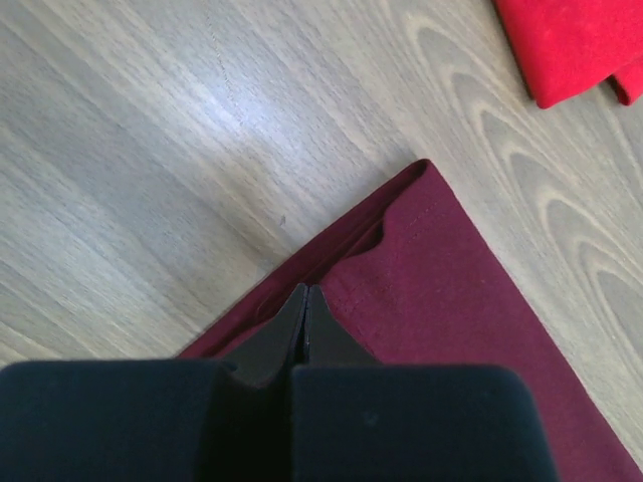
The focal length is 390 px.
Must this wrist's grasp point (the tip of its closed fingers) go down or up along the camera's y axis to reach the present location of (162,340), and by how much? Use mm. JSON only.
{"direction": "down", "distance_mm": 25}

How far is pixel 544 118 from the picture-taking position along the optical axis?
0.200m

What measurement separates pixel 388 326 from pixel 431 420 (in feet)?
0.548

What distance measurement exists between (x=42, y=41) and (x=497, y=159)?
0.670ft

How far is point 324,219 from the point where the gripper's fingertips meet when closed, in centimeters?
4.8

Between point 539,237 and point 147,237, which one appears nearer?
point 147,237

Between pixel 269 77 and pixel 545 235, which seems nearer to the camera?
pixel 269 77

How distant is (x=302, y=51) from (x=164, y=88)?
6.0cm

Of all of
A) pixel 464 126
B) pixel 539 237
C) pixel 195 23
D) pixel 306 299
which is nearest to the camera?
pixel 306 299

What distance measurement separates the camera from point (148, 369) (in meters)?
0.034

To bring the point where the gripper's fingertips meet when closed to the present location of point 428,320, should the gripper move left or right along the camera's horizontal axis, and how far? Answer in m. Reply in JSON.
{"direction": "right", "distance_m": 0.059}

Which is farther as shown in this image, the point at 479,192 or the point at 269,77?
the point at 479,192

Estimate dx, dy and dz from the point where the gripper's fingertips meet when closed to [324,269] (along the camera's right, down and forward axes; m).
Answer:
(0.006, -0.008, 0.034)

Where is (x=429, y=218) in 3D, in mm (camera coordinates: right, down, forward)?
(51, -13, 189)

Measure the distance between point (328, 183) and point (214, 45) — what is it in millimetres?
74

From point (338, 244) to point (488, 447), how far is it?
156mm

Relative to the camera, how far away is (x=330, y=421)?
3.1 cm

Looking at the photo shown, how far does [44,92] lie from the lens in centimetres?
15.1

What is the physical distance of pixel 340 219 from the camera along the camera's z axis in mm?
185

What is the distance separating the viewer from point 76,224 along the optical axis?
16.2 cm

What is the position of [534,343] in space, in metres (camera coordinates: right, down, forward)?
(0.117, 0.054, 0.216)

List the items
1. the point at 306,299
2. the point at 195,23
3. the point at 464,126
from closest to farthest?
the point at 306,299
the point at 195,23
the point at 464,126

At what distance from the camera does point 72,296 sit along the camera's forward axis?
0.167 meters

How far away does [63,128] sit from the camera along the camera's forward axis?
0.508 feet

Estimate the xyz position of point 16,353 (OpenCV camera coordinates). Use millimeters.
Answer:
(-132, 46, 167)

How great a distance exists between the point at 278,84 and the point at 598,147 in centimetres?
17.4

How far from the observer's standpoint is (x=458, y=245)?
194mm
